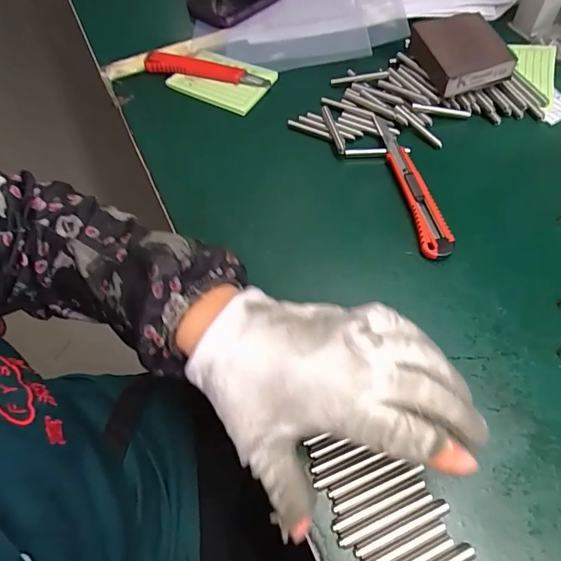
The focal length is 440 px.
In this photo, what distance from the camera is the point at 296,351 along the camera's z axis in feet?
0.748

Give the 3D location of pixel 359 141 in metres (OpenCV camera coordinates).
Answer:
(0.074, -0.129, 0.403)

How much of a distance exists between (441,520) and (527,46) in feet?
1.576

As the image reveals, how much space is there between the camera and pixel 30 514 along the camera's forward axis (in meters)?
0.230

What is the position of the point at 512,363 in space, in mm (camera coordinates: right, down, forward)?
(158, 56, 295)

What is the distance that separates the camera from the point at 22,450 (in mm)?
240

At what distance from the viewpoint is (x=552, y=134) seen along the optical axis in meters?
0.403

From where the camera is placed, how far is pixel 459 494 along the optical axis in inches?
10.03

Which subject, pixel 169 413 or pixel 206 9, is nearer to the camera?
pixel 169 413

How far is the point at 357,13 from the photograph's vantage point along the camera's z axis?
480 mm

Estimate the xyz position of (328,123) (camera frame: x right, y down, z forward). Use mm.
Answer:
(46, -149, 409)

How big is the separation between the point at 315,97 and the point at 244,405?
34.0 centimetres

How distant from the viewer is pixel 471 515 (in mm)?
251

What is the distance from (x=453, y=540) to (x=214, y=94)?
42.1 centimetres

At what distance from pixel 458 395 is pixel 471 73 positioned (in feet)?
0.996

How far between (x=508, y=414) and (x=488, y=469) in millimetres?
39

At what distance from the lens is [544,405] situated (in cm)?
28.0

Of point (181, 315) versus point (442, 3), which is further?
point (442, 3)

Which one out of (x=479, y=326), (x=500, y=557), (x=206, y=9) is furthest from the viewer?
(x=206, y=9)

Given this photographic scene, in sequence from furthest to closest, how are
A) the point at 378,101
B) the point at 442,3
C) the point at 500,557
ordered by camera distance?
the point at 442,3 → the point at 378,101 → the point at 500,557

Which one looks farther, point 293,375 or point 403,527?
point 403,527

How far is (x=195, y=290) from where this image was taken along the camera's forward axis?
0.255 meters

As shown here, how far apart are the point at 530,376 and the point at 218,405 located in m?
0.206
